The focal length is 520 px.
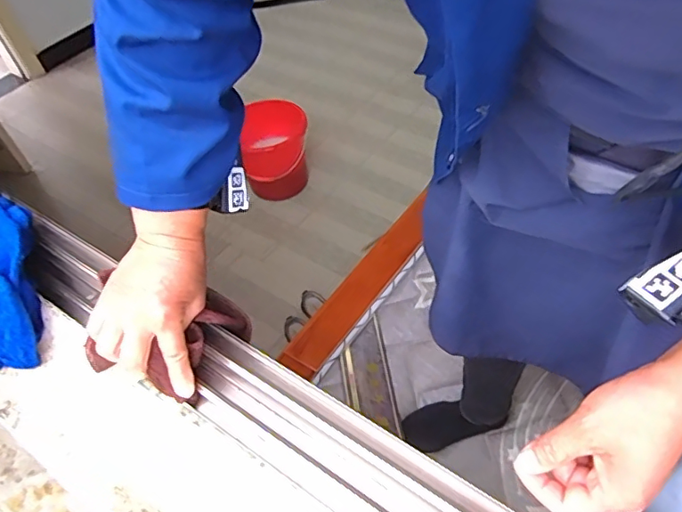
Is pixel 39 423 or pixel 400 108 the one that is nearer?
pixel 39 423

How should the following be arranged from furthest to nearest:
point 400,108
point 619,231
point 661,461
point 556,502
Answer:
point 400,108 → point 619,231 → point 556,502 → point 661,461

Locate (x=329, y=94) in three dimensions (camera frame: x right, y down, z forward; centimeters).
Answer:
(-4.3, -65.5, 220.5)

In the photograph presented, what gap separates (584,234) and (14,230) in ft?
1.79

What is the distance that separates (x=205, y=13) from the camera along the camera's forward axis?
0.34 m

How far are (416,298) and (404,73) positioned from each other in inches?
59.95

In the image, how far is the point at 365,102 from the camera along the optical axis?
2263mm

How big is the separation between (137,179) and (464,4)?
10.67 inches

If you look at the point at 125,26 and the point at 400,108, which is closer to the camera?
the point at 125,26

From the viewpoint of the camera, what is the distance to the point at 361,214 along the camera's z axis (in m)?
2.09

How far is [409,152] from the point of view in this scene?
2222 millimetres

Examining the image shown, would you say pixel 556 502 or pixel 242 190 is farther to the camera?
pixel 242 190

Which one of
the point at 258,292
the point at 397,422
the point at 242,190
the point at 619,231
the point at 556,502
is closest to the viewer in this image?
the point at 556,502

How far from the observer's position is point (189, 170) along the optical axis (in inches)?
15.53

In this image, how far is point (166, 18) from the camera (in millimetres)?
335

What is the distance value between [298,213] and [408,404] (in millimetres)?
1151

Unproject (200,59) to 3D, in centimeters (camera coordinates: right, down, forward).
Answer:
(-9.3, -13.0, 36.4)

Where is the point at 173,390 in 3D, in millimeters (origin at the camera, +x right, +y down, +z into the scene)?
(-140, 113, 438)

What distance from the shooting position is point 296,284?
6.027 ft

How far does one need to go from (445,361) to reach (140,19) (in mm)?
858

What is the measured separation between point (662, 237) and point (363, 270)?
2.654 ft

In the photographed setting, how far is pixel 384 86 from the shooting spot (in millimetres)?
2301

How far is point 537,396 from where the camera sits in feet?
3.16
